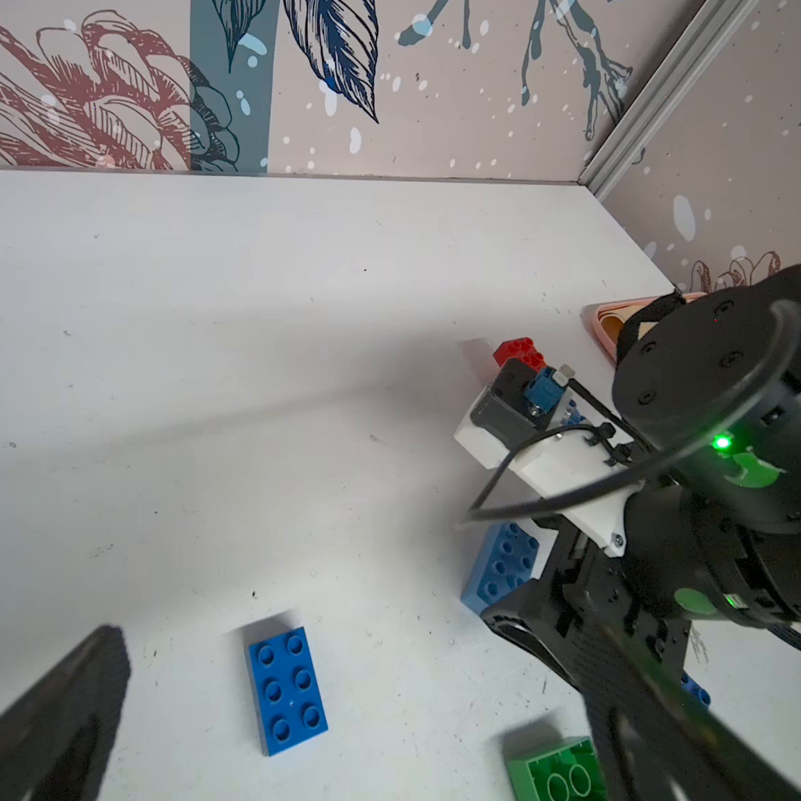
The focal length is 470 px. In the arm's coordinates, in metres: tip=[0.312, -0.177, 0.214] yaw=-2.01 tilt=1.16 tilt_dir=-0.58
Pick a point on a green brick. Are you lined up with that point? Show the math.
Green brick: at (555, 774)
Going straight down, the gripper lands at: (231, 724)
Gap right in the picture ≈ 0.178 m
Gap up in the picture ≈ -0.021 m
Picture right, in the arm's axes = (cos(yaw), sin(yaw)) = (cos(-2.01), sin(-2.01)) = (-0.425, -0.905)
Picture up, in the arm's axes = (-sin(yaw), cos(yaw)) = (0.905, -0.425)
Move = gap right * picture right + gap up * picture up = 0.178 * (-0.425, -0.905) + (-0.021) * (0.905, -0.425) = (-0.095, -0.152) m
New position = tip + move = (0.312, -0.177) + (-0.095, -0.152) = (0.217, -0.329) m
Distance to move = sqrt((-0.095)^2 + (-0.152)^2) = 0.179 m
Lined up (within 0.02 m)? 0.179 >= 0.02, so no
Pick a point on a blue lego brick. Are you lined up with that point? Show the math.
Blue lego brick: at (291, 713)
Going straight down, the gripper lands at: (231, 724)
Gap right in the picture ≈ 0.028 m
Gap up in the picture ≈ 0.003 m
Picture right, in the arm's axes = (cos(yaw), sin(yaw)) = (cos(-2.01), sin(-2.01)) = (-0.425, -0.905)
Picture up, in the arm's axes = (-sin(yaw), cos(yaw)) = (0.905, -0.425)
Move = gap right * picture right + gap up * picture up = 0.028 * (-0.425, -0.905) + 0.003 * (0.905, -0.425) = (-0.009, -0.027) m
New position = tip + move = (0.312, -0.177) + (-0.009, -0.027) = (0.303, -0.204) m
Distance to move = sqrt((-0.009)^2 + (-0.027)^2) = 0.028 m
Lined up (within 0.02 m)? 0.028 >= 0.02, so no
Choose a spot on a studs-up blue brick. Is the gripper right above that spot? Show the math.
Studs-up blue brick: at (510, 548)
Going straight down, the gripper lands at: (231, 724)
Gap right in the picture ≈ 0.174 m
Gap up in the picture ≈ 0.094 m
Picture right, in the arm's axes = (cos(yaw), sin(yaw)) = (cos(-2.01), sin(-2.01)) = (-0.425, -0.905)
Picture up, in the arm's axes = (-sin(yaw), cos(yaw)) = (0.905, -0.425)
Move = gap right * picture right + gap up * picture up = 0.174 * (-0.425, -0.905) + 0.094 * (0.905, -0.425) = (0.011, -0.197) m
New position = tip + move = (0.312, -0.177) + (0.011, -0.197) = (0.323, -0.374) m
Distance to move = sqrt(0.011^2 + (-0.197)^2) = 0.197 m
Lined up (within 0.02 m)? 0.197 >= 0.02, so no
